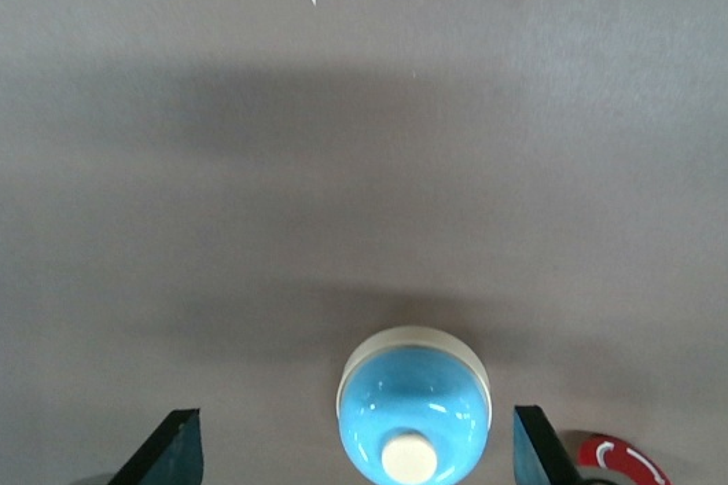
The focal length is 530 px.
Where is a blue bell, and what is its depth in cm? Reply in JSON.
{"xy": [412, 425], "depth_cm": 18.9}
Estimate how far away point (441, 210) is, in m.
0.207
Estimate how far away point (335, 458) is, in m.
0.240
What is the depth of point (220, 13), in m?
0.196
